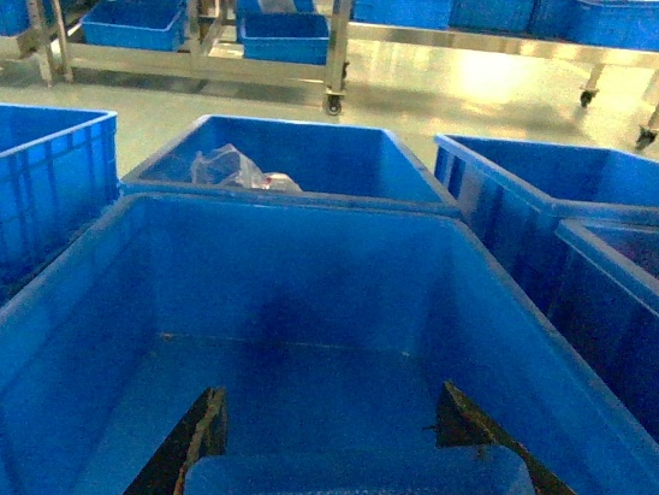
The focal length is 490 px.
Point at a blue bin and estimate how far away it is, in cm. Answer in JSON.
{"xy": [390, 174], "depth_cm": 78.7}
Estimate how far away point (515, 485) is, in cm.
6.4
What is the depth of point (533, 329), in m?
0.292
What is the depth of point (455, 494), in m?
0.066
